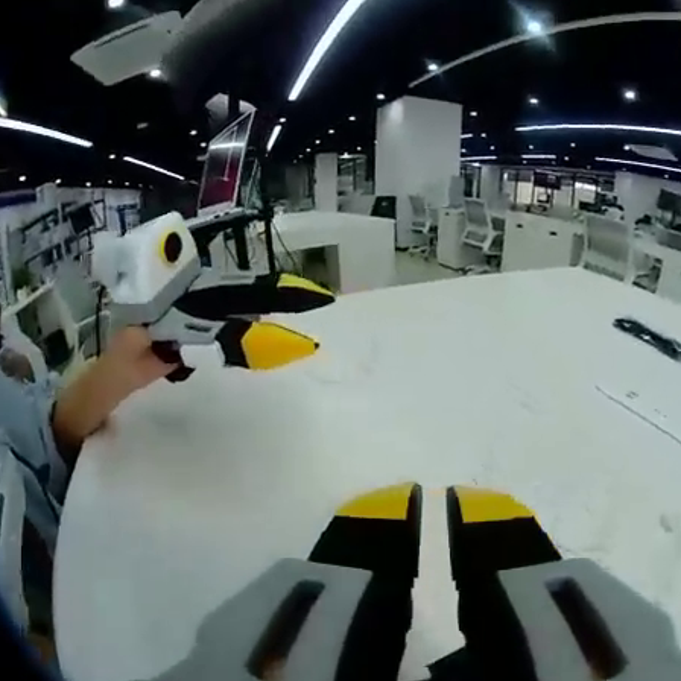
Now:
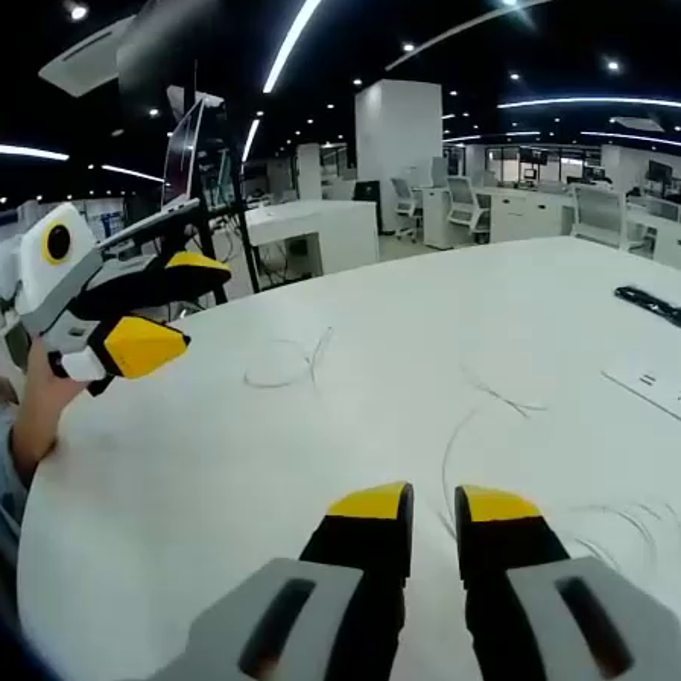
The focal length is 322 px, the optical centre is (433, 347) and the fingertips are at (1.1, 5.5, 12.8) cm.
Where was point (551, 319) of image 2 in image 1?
[558, 344]
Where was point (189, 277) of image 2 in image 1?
[297, 297]
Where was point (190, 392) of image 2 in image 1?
[237, 387]
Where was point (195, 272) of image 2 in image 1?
[303, 294]
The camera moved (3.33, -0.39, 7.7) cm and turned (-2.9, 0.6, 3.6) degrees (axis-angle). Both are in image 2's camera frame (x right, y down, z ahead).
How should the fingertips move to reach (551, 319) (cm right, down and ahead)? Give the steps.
Match in image 1: (558, 344)
Lens distortion: small
Corrected for the turn = (558, 344) rotated by (2.9, -0.6, -3.6) degrees = (553, 320)
Disparity in x = 553 − 551 = 2 px, too small to triangulate
Depth by eye ≈ 35.0 cm
Right of the camera ≈ 13.4 cm
Down from the camera ≈ -3.1 cm
From the fingertips = (right, down, depth) − fingertips = (13.4, -3.1, 35.0) − (1.1, 5.5, 12.8) = (12.3, -8.6, 22.2) cm
Is that point where the fingertips would close? no
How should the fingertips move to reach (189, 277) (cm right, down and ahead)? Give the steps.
Match in image 1: (297, 297)
Lens distortion: too large to triangulate
Depth by eye ≈ 14.9 cm
Right of the camera ≈ -14.7 cm
Down from the camera ≈ -4.2 cm
From the fingertips = (right, down, depth) − fingertips = (-14.7, -4.2, 14.9) − (1.1, 5.5, 12.8) = (-15.8, -9.7, 2.1) cm
Is that point where the fingertips would close? no
